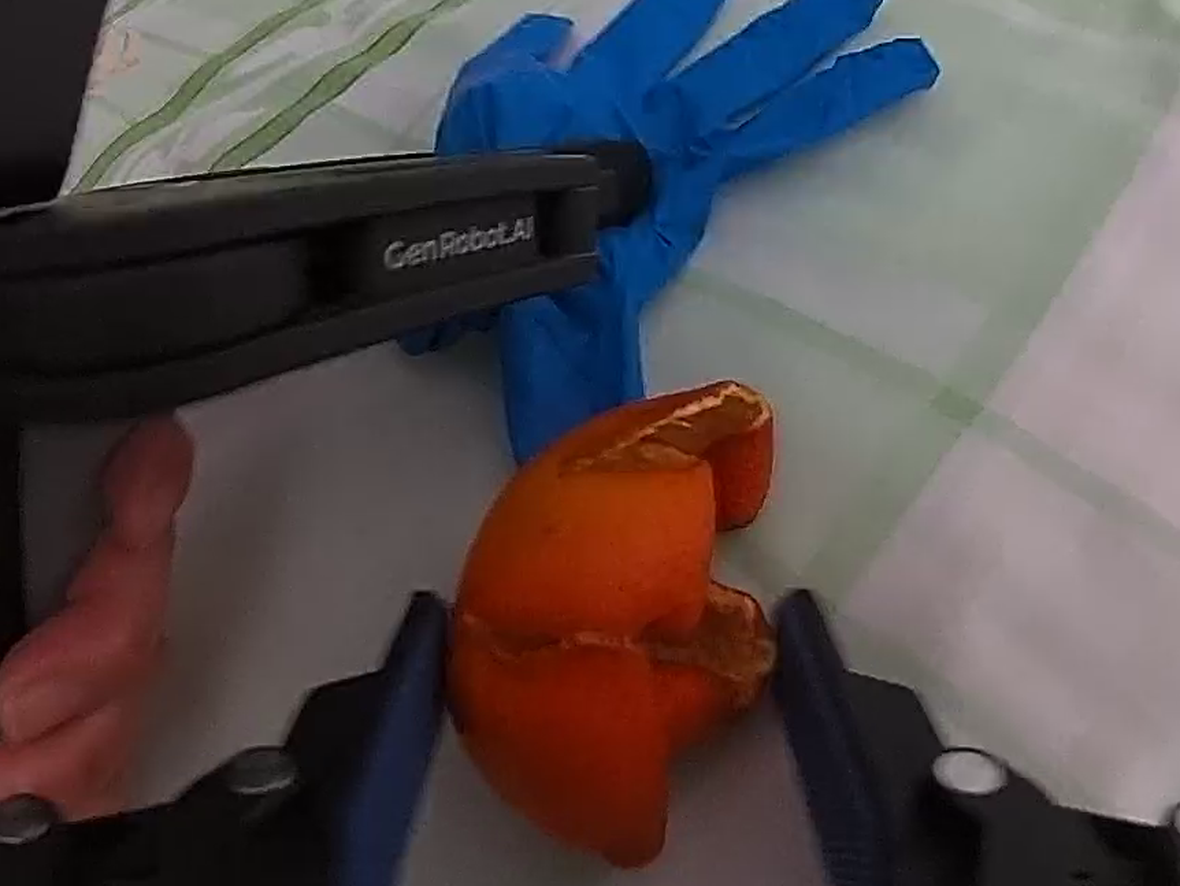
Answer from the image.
Camera depth of the orange peel relative to the glove: closer.
In image terms, the vertical direction the orange peel must move to reach the glove is up.
